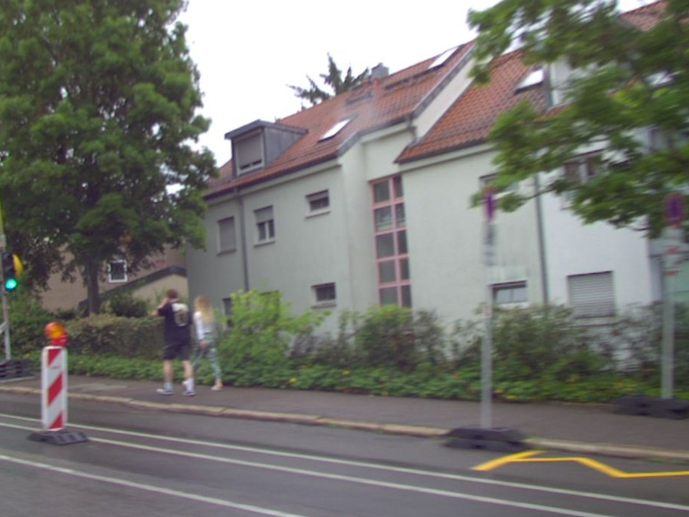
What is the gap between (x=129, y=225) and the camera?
1851 cm

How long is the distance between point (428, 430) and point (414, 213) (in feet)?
40.3

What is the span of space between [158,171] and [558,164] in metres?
11.3

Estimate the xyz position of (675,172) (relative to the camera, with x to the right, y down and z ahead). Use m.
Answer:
(5.21, -1.29, 13.21)

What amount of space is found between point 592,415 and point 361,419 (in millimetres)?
2878

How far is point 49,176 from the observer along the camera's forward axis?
17.3m

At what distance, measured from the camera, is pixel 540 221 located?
18937mm

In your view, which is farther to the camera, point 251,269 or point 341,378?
point 251,269

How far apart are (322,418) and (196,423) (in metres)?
1.95

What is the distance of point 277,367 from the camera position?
45.2 feet

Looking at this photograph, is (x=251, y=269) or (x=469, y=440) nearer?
(x=469, y=440)

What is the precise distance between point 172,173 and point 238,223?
13.8 feet

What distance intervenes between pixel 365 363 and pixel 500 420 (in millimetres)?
3881

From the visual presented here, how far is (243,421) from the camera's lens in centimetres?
1097

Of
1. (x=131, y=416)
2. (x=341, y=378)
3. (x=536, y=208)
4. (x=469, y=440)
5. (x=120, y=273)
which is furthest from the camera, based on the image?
(x=120, y=273)

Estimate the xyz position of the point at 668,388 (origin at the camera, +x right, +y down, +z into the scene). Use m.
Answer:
(4.12, 1.66, 10.47)

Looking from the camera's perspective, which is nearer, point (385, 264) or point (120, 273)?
point (385, 264)

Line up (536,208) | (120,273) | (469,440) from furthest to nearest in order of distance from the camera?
(120,273), (536,208), (469,440)

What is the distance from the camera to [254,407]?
459 inches

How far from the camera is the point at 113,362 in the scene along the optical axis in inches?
671

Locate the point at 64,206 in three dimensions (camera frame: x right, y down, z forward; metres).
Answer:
(-7.25, -1.34, 18.93)

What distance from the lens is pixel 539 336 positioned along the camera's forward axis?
1170 cm

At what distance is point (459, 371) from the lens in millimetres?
12071
